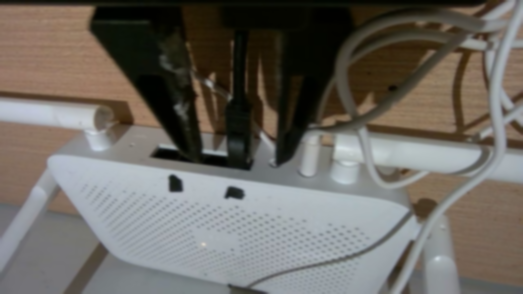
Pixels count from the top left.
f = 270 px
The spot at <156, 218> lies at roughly 157 mm from the camera.
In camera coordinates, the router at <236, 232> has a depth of 148 mm.
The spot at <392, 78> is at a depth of 114 mm.
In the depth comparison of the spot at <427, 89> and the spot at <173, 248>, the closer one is the spot at <427, 89>.
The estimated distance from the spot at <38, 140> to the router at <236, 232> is 168 mm.
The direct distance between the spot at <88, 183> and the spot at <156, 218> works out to 43 mm.
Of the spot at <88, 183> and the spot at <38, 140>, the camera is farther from the spot at <38, 140>.
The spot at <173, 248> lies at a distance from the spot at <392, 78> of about 163 mm.
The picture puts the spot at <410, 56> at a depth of 106 mm.
